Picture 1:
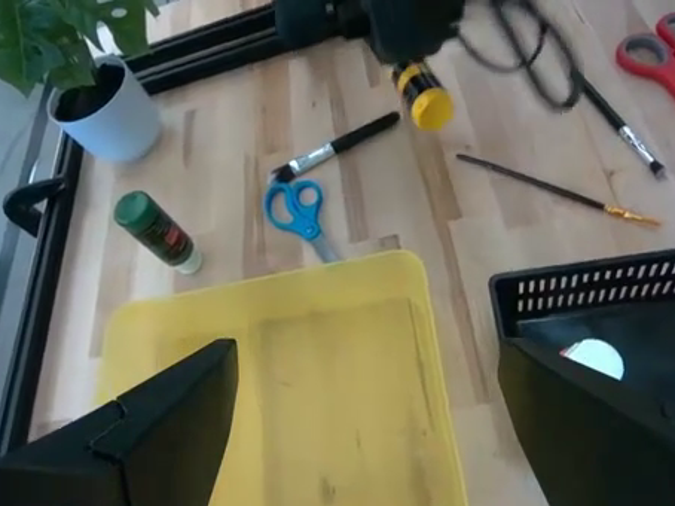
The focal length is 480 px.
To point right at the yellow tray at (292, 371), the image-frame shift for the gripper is down.
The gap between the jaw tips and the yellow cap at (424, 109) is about 324mm.
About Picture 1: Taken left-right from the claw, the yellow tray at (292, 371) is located 40mm to the left.
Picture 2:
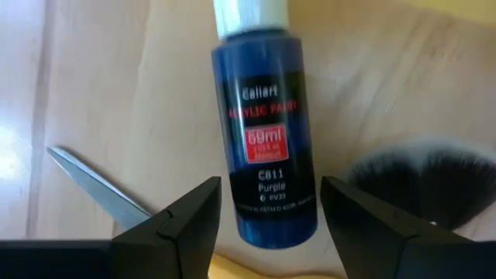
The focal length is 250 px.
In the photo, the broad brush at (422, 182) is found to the right of the gripper.
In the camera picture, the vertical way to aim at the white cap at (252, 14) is up.
